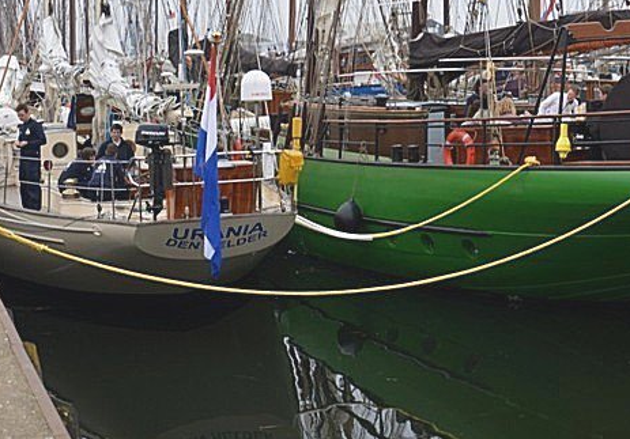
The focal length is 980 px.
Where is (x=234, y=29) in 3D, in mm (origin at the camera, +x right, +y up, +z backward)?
(-1221, 2904, -14892)

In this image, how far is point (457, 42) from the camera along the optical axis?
14.5 metres

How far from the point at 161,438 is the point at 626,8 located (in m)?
8.38

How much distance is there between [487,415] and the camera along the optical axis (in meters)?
9.68

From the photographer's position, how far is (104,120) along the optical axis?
15.5 m

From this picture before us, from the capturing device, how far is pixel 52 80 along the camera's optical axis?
18408mm

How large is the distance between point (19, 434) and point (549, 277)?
8.11 m

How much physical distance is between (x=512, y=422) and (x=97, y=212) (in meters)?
5.86

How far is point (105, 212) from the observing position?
12.5m

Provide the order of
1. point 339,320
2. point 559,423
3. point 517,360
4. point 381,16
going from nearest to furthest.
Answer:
point 559,423 → point 517,360 → point 339,320 → point 381,16

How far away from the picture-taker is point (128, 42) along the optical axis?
116ft

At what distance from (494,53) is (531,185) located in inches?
118

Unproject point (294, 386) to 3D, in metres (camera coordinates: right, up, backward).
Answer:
(-0.21, -1.81, -10.85)

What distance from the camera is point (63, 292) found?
13474 mm

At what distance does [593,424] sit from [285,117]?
12159mm

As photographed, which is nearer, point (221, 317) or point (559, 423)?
point (559, 423)

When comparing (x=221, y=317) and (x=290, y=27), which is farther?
(x=290, y=27)

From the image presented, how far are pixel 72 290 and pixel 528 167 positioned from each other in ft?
19.7

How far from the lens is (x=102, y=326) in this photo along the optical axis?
503 inches

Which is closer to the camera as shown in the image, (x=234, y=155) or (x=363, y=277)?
(x=234, y=155)

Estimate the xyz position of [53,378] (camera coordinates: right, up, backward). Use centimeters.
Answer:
(-277, -168, -1096)

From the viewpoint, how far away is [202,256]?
11.8 meters

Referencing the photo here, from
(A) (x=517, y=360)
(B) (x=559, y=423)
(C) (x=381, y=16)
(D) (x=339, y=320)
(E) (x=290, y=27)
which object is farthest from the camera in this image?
(E) (x=290, y=27)
